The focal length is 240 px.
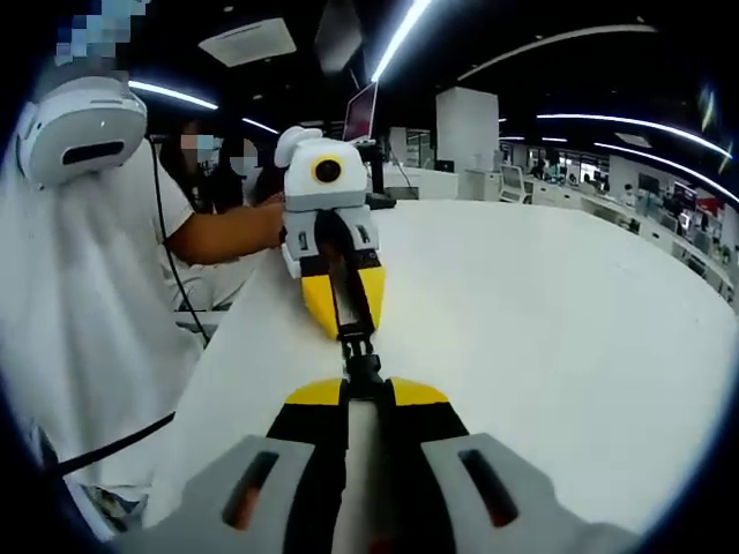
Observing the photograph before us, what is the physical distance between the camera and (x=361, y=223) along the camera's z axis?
22.4 cm

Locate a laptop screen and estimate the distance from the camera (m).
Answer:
(360, 113), 0.803 m

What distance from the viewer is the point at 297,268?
18.9cm

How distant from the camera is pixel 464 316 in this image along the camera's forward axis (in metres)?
0.188

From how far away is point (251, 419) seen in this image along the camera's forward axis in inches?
4.29

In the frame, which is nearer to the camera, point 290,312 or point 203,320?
point 290,312

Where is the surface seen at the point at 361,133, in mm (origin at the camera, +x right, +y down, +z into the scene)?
(-29, -533, 793)

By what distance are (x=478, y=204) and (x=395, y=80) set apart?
5032 mm

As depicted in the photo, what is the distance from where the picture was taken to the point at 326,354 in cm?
15.9

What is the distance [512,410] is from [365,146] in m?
0.841

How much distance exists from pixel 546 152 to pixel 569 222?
17.426ft

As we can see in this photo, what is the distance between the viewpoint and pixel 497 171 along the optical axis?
134.24 inches

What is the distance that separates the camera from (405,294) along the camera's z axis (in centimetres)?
22.4

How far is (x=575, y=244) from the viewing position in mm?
343

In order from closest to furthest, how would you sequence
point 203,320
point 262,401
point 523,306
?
point 262,401, point 523,306, point 203,320

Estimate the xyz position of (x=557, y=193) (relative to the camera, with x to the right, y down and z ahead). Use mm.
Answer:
(2152, -962, 2070)

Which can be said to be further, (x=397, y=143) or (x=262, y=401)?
(x=397, y=143)

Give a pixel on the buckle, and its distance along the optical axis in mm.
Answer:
[358, 360], 141 mm

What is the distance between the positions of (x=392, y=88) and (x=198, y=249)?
5.666 metres
